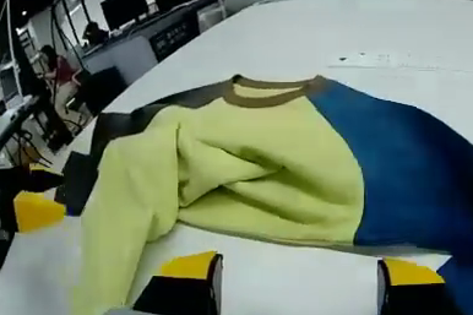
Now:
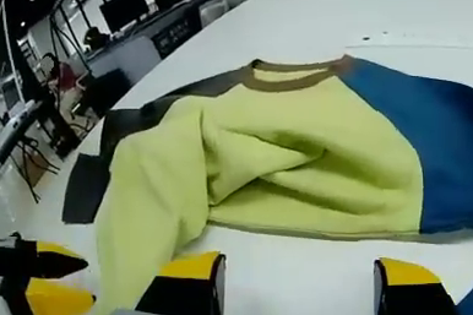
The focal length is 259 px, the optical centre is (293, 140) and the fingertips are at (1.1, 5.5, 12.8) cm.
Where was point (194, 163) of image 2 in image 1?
[169, 169]
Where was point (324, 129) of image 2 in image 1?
[285, 145]
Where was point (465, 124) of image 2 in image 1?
[417, 147]
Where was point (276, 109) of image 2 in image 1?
[247, 124]
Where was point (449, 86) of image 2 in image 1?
[408, 110]
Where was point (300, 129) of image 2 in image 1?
[264, 145]
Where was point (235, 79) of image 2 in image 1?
[217, 92]
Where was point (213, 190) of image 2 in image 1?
[183, 194]
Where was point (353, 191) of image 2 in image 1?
[303, 203]
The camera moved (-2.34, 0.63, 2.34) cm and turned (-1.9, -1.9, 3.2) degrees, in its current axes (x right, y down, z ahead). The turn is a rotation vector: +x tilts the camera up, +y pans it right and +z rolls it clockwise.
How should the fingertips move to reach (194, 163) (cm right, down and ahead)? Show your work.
Same point in image 1: (169, 169)
Lens distortion: too large to triangulate
Depth by eye ~ 17.0 cm
Right of the camera ~ -6.9 cm
Down from the camera ~ 1.6 cm
From the fingertips = (right, down, depth) - fingertips = (-6.9, 1.6, 17.0) - (1.1, 5.5, 12.8) = (-8.0, -3.9, 4.2) cm
Would closing now pinch that exact spot? no
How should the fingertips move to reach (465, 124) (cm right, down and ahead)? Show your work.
Same point in image 1: (417, 147)
Lens distortion: too large to triangulate
Depth by eye ~ 16.9 cm
Right of the camera ~ 13.3 cm
Down from the camera ~ -1.3 cm
From the fingertips = (right, down, depth) - fingertips = (13.3, -1.3, 16.9) - (1.1, 5.5, 12.8) = (12.2, -6.8, 4.1) cm
Would closing now pinch that exact spot? no
